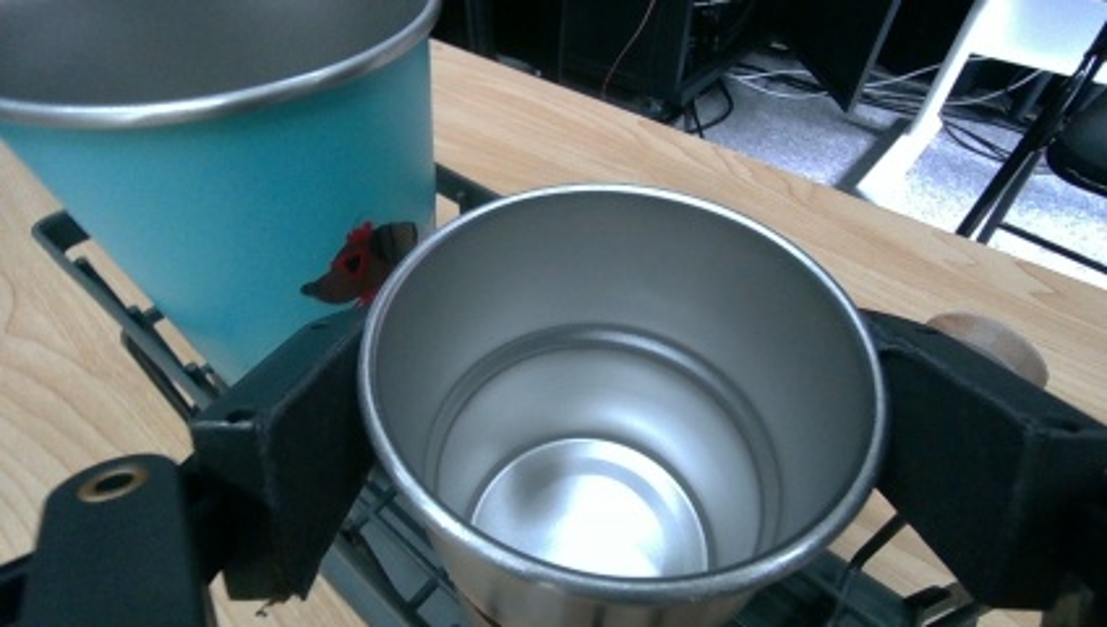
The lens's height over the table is 19.5 centimeters.
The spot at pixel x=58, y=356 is 0.0 centimeters above the table.
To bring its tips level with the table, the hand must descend 11.0 centimeters.
